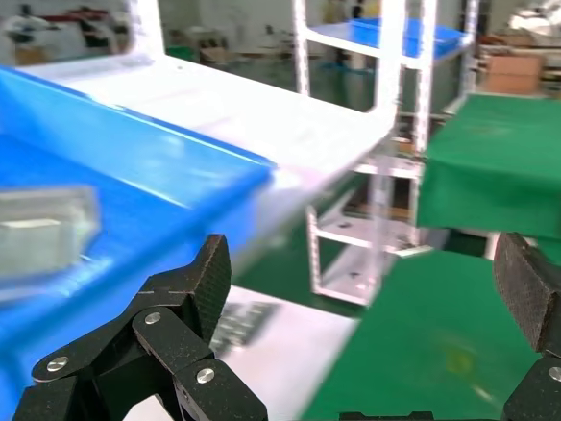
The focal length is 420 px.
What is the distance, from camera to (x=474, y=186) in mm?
1302

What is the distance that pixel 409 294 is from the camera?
678 millimetres

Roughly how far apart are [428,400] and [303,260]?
5.902ft

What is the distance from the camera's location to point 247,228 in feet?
1.087

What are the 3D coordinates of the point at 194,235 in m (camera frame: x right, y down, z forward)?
(-0.054, 0.016, 0.275)

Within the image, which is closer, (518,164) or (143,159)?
(143,159)

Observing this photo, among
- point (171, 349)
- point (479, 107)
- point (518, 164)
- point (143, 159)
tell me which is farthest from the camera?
point (479, 107)

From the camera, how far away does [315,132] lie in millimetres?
564

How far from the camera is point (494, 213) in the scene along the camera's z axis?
4.273ft

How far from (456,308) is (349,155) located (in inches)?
13.04

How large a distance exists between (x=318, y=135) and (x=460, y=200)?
959 millimetres

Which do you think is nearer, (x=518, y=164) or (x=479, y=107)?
(x=518, y=164)

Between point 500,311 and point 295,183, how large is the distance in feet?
1.413

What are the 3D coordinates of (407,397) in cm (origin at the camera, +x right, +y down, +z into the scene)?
(16.0, 23.5, 50.3)

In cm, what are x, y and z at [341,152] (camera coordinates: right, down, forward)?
(7.5, -7.1, 50.5)

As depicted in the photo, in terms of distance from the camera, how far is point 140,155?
1.318 ft

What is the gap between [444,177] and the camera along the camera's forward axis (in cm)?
133.6

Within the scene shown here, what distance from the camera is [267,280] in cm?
216.9

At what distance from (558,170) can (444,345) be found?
3.113 ft

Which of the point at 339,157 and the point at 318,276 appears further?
the point at 318,276

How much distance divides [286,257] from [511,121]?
1313mm

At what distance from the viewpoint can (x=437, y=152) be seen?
1.382 meters

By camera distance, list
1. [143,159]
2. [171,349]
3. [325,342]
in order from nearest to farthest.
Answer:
[171,349] → [143,159] → [325,342]
